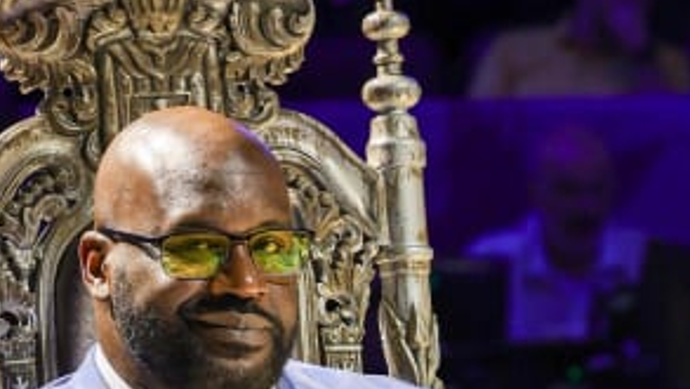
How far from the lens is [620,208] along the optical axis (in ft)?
41.9

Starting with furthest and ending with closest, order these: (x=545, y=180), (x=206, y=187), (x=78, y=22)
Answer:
(x=545, y=180) → (x=78, y=22) → (x=206, y=187)

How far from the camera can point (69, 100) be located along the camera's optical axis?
23.0 feet

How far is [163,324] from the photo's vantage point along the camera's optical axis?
5.71 metres

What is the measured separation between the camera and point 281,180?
228 inches

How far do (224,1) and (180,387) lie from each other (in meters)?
1.36

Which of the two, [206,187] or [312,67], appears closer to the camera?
[206,187]

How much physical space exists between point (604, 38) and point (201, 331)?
7.86 m

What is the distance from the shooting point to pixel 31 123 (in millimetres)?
7001

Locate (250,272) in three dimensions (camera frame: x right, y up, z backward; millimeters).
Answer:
(-94, -77, -5643)

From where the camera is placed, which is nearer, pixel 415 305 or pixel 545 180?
pixel 415 305

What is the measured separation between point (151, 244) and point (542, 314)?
6297 millimetres

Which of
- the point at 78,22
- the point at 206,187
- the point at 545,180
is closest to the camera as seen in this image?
the point at 206,187

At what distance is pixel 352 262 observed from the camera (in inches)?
281

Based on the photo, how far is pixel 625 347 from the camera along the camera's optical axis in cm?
1089

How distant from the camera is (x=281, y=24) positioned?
7.06 meters

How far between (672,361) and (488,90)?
9.28 ft

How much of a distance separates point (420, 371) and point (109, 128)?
0.52 metres

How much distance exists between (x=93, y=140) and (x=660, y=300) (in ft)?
13.9

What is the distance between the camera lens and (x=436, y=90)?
44.3ft

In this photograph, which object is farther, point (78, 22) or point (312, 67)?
point (312, 67)

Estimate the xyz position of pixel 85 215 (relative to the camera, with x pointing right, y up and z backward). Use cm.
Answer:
(-32, -3, -704)

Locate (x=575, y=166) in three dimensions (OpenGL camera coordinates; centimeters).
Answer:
(49, 6, -1208)
